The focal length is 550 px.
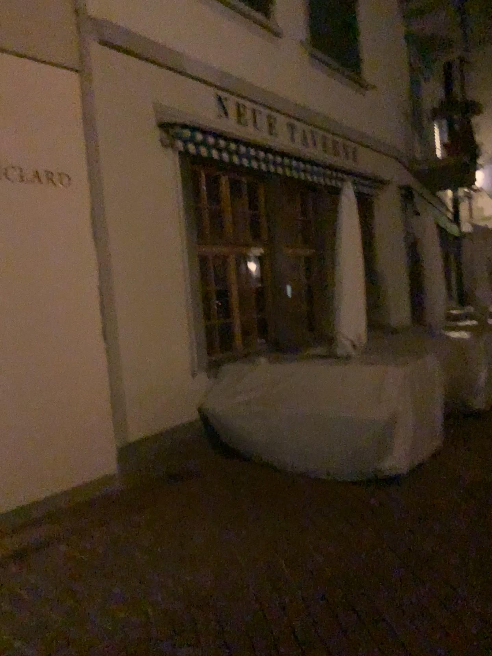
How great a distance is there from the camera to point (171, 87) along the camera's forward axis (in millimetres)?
4961

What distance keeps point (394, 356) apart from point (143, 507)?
95.8 inches

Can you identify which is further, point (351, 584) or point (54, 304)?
point (54, 304)

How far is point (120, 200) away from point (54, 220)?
2.12 feet

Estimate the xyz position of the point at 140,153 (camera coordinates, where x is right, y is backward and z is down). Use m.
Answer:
(-0.88, -4.67, -1.42)

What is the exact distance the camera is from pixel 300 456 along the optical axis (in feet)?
14.5

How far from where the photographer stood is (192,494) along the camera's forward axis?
4.19m

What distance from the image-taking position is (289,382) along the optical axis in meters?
4.72

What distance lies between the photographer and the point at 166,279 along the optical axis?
4.86 m

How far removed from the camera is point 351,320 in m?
4.67

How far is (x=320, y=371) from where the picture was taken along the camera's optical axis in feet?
15.0

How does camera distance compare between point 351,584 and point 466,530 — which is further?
point 466,530

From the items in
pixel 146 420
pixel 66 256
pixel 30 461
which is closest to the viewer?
pixel 30 461

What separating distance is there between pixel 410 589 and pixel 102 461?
8.07ft

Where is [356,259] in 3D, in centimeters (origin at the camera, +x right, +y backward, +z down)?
(95, -470, -53)

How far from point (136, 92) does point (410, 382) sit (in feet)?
10.8

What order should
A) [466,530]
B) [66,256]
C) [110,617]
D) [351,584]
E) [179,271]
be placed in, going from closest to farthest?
[110,617] → [351,584] → [466,530] → [66,256] → [179,271]

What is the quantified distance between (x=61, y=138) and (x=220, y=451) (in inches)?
115

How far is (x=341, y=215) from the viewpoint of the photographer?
4.72 m

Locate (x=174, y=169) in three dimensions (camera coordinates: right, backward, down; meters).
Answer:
(-0.64, -5.00, -1.38)

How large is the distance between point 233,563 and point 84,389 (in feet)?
5.85

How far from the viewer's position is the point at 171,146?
497 centimetres
